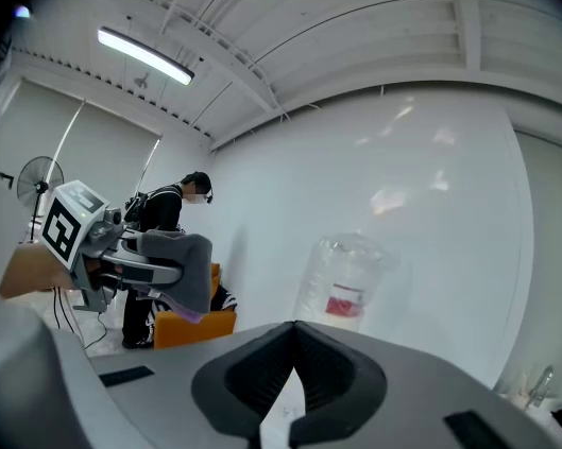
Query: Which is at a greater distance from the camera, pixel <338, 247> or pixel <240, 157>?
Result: pixel <240, 157>
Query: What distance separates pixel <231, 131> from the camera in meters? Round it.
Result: 2.5
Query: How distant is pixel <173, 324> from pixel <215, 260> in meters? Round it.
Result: 0.9
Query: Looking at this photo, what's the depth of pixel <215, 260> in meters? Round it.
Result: 1.8
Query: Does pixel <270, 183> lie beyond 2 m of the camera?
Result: No
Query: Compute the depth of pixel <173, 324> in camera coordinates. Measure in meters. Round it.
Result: 0.9
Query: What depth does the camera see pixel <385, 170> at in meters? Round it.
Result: 0.9
